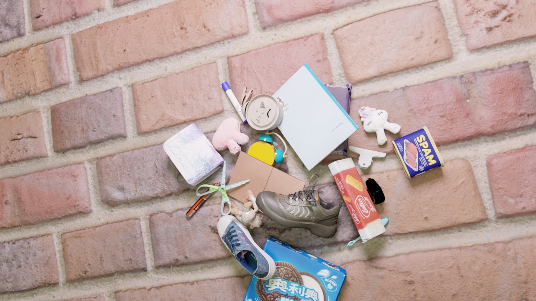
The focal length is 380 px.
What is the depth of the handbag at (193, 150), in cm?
116.3
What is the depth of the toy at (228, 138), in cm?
113.8
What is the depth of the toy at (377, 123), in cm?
105.7
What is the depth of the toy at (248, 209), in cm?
110.6
